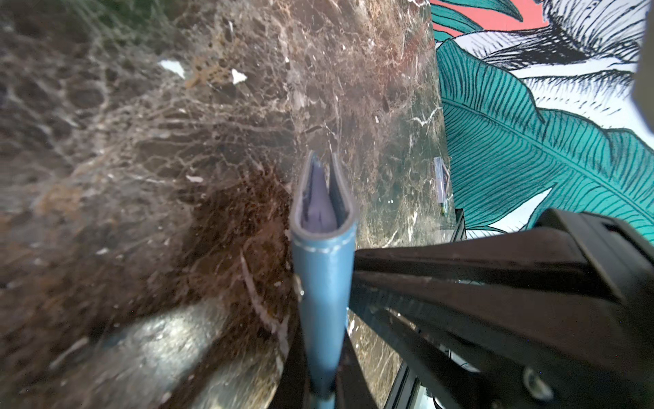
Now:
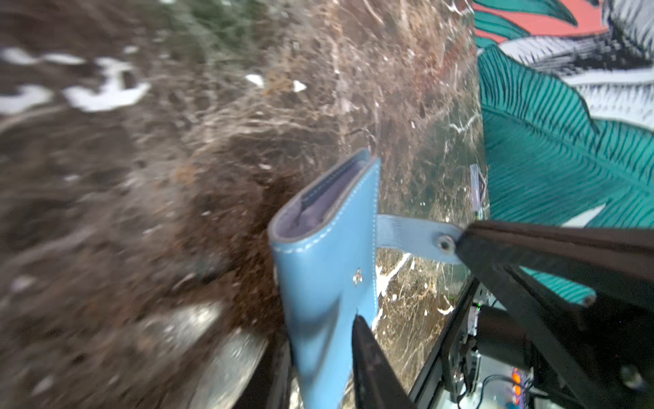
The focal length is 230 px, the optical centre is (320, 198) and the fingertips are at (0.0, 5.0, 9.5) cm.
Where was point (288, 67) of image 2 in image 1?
[221, 53]
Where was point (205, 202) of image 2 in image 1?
[102, 236]
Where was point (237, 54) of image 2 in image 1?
[142, 32]
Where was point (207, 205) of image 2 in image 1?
[104, 239]
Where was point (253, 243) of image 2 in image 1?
[183, 280]
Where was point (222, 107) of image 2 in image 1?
[123, 104]
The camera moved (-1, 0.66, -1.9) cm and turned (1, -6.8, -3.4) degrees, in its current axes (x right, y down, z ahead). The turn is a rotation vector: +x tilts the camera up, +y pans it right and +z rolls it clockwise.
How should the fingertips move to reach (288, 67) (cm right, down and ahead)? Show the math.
In image 1: (221, 53)
Lens distortion: small
With the camera's turn undone = (221, 53) rotated by (-1, 6.8, 3.4) degrees = (261, 60)
Parallax in x = 261 - 288 = -27 px
Pixels from centre = 261 - 320 = -59 px
Depth = (focal length × move right - pixels from centre × move ahead) / parallax = (230 × (-1) - (-59) × (-1.9)) / (-27) = (-230 - 112.1) / (-27) = -342.1 / (-27) = 12.7 cm
Right of the camera ≈ -1.8 cm
Down from the camera ≈ -6.8 cm
From the fingertips = (right, down, depth) - fingertips = (-1.8, -6.8, 12.7) - (0.0, 5.0, 9.5) = (-1.8, -11.8, 3.2) cm
If I closed now, would that point be between the fingertips? no
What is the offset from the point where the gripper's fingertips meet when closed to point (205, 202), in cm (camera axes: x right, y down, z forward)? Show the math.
In image 1: (102, 236)
Lens distortion: small
With the camera's turn undone = (102, 236) rotated by (-1, 6.8, 3.4) degrees = (147, 225)
Parallax in x = 147 - 205 = -58 px
Pixels from centre = 147 - 320 = -173 px
Depth = (focal length × move right - pixels from centre × move ahead) / parallax = (230 × (-1) - (-173) × (-1.9)) / (-58) = (-230 - 328.7) / (-58) = -558.7 / (-58) = 9.6 cm
Right of the camera = (x - centre x) × depth / focal length = (205 - 320) × 9.6 / 230 = -4.8 cm
Down from the camera = (y - centre y) × depth / focal length = (202 - 198) × 9.6 / 230 = 0.2 cm
From the fingertips = (right, down, depth) - fingertips = (-4.8, 0.2, 9.6) - (0.0, 5.0, 9.5) = (-4.8, -4.8, 0.1) cm
If I closed now, would that point be between the fingertips? no
